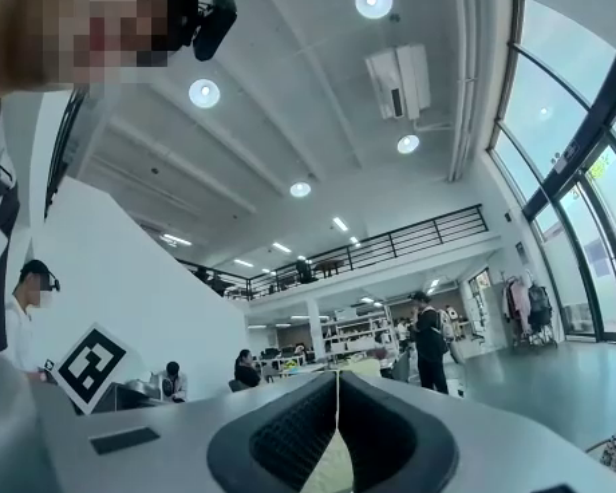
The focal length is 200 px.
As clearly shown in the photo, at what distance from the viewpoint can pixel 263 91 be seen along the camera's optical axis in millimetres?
3949

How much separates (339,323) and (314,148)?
478.9cm

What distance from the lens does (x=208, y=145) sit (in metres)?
4.912

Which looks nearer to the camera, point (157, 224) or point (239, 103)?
point (239, 103)

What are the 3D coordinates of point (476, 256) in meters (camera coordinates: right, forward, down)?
(4.197, 4.094, 0.136)

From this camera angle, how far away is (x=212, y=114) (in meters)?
4.218

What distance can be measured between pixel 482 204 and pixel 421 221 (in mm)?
1705

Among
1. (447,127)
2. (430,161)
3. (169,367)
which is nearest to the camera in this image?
(169,367)

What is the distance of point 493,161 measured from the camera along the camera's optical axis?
11.043 feet

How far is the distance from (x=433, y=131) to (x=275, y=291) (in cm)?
686.2

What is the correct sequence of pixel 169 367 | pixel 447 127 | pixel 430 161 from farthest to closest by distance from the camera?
pixel 430 161, pixel 447 127, pixel 169 367

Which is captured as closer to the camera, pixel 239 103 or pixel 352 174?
pixel 239 103

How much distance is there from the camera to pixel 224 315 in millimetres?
3962

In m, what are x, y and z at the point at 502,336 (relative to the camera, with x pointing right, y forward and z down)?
(4.572, 3.183, 2.023)

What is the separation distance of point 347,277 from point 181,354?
408.0 cm

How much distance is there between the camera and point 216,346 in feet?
11.137

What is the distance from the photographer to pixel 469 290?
251.61 inches

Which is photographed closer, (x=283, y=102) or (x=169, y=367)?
(x=169, y=367)

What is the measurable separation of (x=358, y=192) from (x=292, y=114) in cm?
284.1

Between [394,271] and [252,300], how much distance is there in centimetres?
464.9

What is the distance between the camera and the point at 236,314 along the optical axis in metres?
4.308

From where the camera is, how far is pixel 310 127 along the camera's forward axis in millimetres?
4870

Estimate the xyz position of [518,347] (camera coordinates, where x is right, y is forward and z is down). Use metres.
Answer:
(4.199, 2.449, 1.916)
